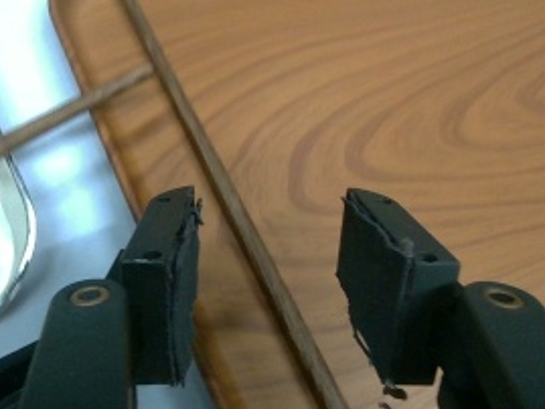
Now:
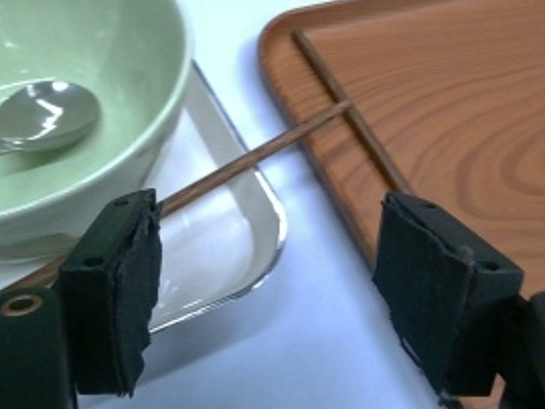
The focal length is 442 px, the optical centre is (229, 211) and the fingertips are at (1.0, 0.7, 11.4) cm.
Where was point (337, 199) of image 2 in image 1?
[131, 193]
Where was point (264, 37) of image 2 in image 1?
out of view
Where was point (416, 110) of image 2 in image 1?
[253, 77]
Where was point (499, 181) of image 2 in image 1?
[342, 165]
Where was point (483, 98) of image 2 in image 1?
[336, 62]
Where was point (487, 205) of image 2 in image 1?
[323, 196]
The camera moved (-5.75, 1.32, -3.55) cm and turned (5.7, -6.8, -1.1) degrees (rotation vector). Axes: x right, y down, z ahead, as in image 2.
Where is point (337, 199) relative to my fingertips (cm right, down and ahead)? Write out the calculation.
Same point in image 1: (131, 193)
Lens distortion: small
Corrected for the turn = (131, 193) rotated by (-5.7, 6.8, 1.1) degrees = (185, 236)
Disparity in x = 185 - 337 = -152 px
Pixels from centre = 185 - 229 = -44 px
Depth = (focal length * move right - pixels from centre * move ahead) / disparity = (442 * (-5.75) - (-44) * (-3.55)) / (-152) = (-2541.5 - 156.2) / (-152) = -2697.7 / (-152) = 17.7 cm
Right of the camera = (x - centre x) * depth / focal length = (337 - 229) * 17.7 / 442 = 4.3 cm
Down from the camera = (y - centre y) * depth / focal length = (199 - 211) * 17.7 / 442 = -0.5 cm
From the fingertips = (right, down, depth) - fingertips = (4.3, -0.5, 17.7) - (1.0, 0.7, 11.4) = (3.3, -1.2, 6.3) cm
Would the fingertips close on that exact spot? no
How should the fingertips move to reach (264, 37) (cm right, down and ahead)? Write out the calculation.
Same point in image 1: out of view, so can't triangulate
Estimated depth ~ 21.2 cm
Right of the camera = (x - centre x) * depth / focal length = (264 - 229) * 21.2 / 442 = 1.7 cm
Down from the camera = (y - centre y) * depth / focal length = (37 - 211) * 21.2 / 442 = -8.3 cm
From the fingertips = (right, down, depth) - fingertips = (1.7, -8.3, 21.2) - (1.0, 0.7, 11.4) = (0.7, -9.0, 9.8) cm
Would the fingertips close on that exact spot? no
